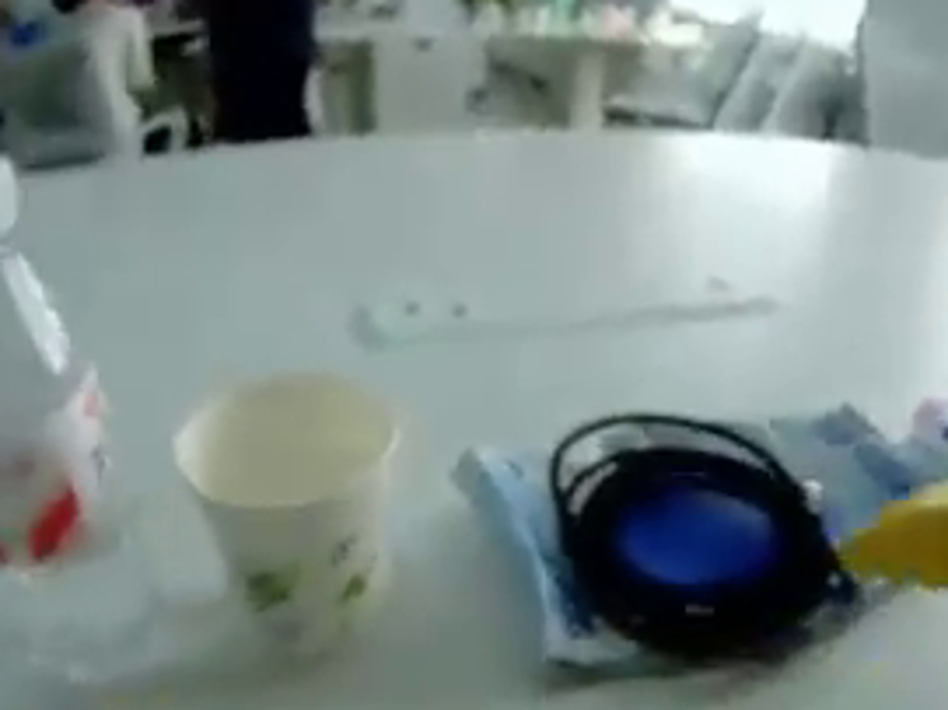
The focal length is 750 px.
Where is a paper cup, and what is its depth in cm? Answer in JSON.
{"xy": [285, 459], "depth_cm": 23.9}
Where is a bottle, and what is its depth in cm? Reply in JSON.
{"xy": [12, 400], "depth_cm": 16.1}
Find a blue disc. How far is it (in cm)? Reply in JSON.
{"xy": [694, 533], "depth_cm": 28.8}
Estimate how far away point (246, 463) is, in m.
0.232
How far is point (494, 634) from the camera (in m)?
0.259
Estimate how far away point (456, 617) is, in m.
0.264
